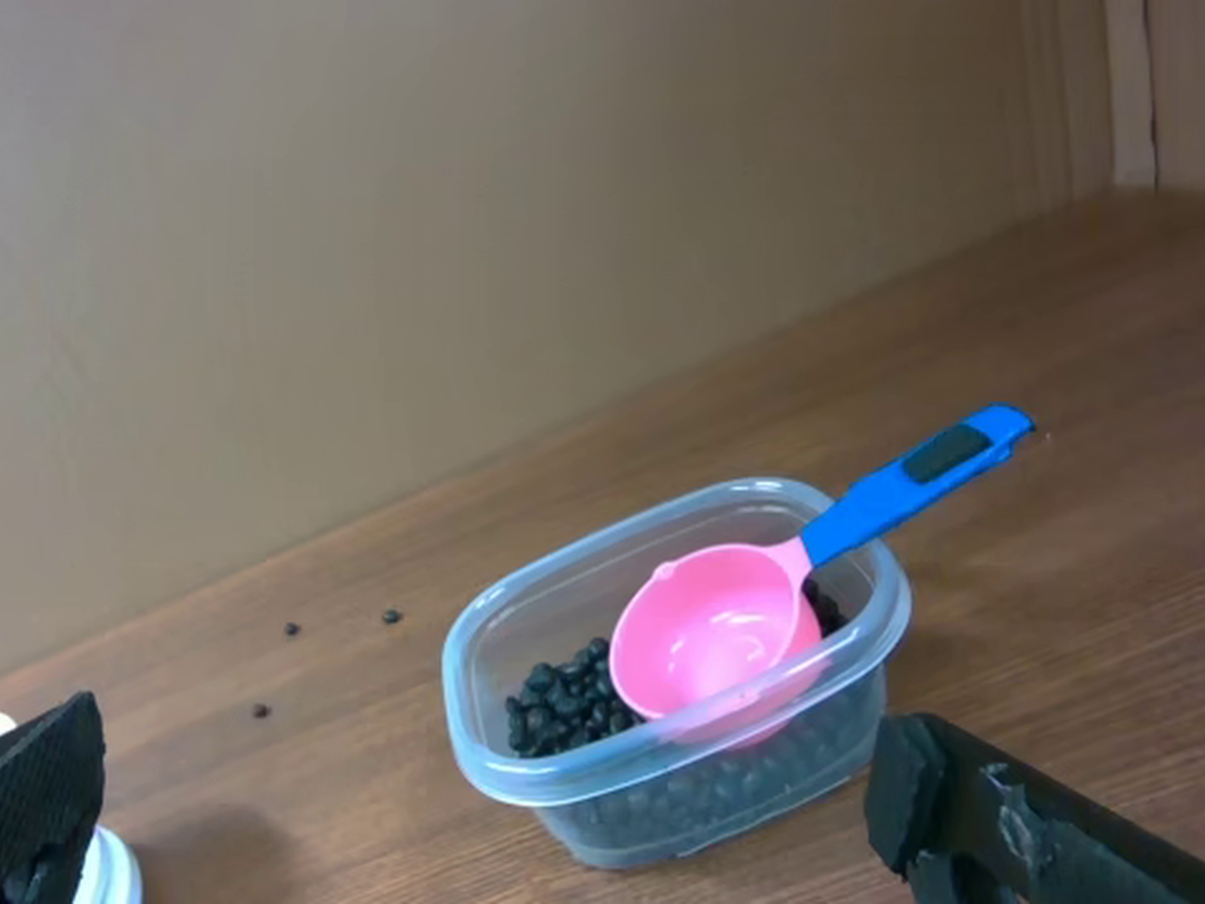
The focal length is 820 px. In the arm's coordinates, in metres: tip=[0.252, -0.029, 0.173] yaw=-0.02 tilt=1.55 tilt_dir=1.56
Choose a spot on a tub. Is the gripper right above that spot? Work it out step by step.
Tub: pixel (709, 752)
Where the gripper would land: below the image
Offset right in the image: about 0.015 m
Offset up in the image: about 0.109 m
Image right, in the arm's axes = (cos(yaw), sin(yaw)) = (cos(-0.02), sin(-0.02)) = (1.000, -0.020)
Image up, in the arm's axes = (-sin(yaw), cos(yaw)) = (0.020, 1.000)
Move = offset right * image right + offset up * image up = 0.015 * (1.000, -0.020) + 0.109 * (0.020, 1.000) = (0.017, 0.109) m
Goal = tip + move = (0.252, -0.029) + (0.017, 0.109) = (0.269, 0.080) m
Distance to move = sqrt(0.017^2 + 0.109^2) = 0.110 m
Lined up (within 0.02 m)? 0.110 >= 0.02, so no
